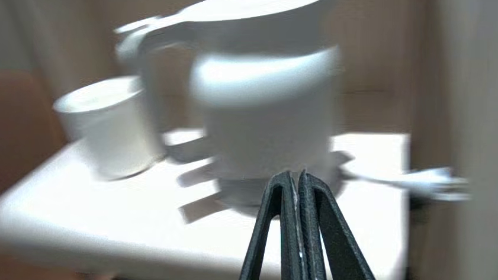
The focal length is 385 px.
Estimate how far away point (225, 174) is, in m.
0.37
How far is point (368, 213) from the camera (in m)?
0.36
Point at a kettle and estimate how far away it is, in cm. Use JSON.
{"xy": [259, 83], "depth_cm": 30.1}
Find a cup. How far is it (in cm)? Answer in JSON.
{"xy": [109, 129], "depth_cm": 44.6}
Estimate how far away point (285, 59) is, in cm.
30.1
